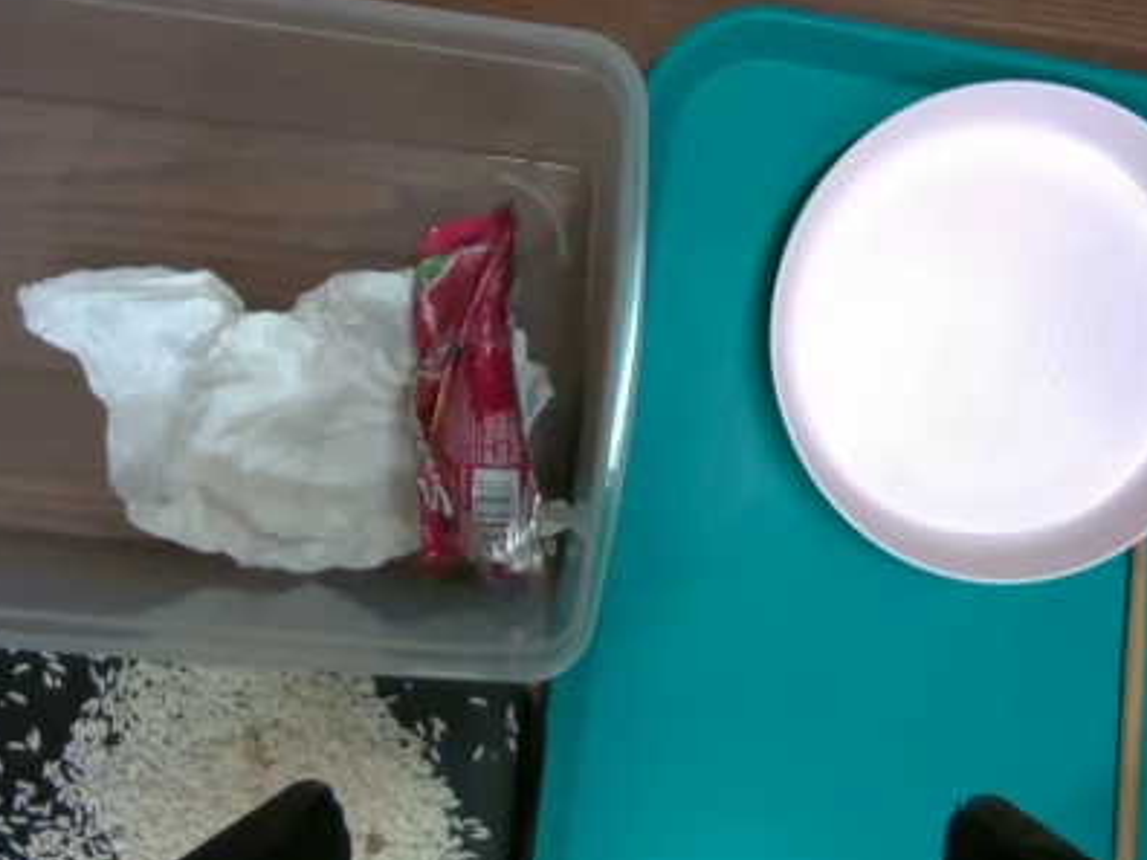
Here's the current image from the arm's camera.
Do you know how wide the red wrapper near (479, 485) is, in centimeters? about 3.5cm
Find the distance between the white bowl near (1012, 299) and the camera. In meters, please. about 0.371m
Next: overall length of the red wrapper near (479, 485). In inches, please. about 5.0in
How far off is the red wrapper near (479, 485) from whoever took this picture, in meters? about 0.323m
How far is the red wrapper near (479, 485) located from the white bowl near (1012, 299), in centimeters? about 22.0cm
